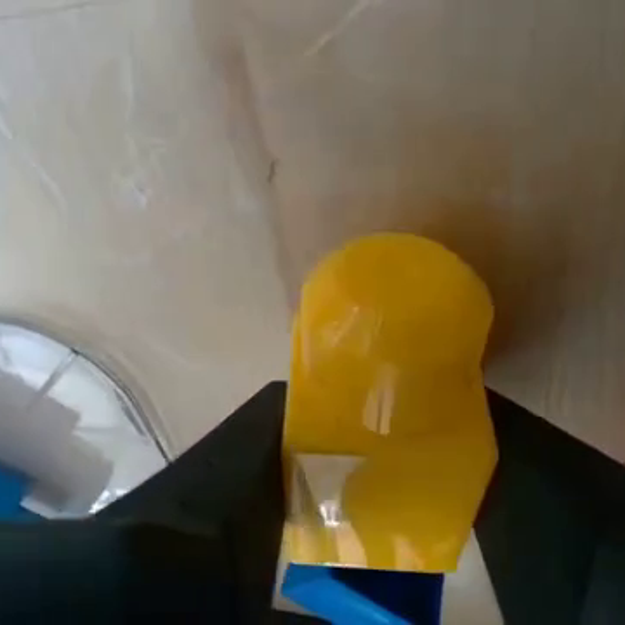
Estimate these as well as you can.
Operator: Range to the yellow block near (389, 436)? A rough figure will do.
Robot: 8 centimeters.
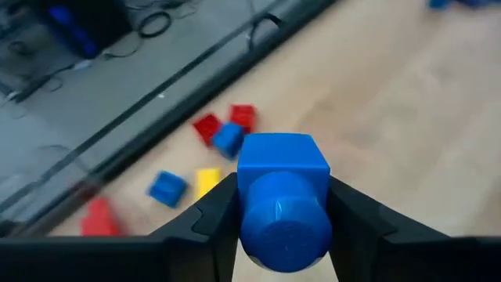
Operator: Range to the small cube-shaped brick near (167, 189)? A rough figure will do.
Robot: 28 centimeters.
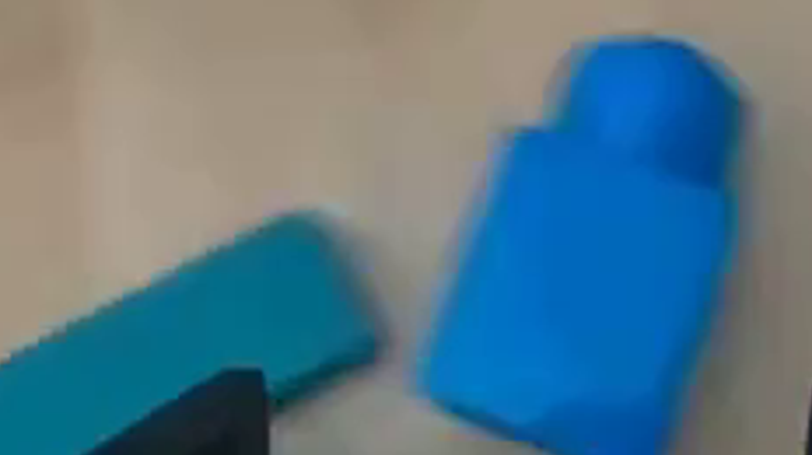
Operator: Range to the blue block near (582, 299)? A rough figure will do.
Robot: 14 centimeters.
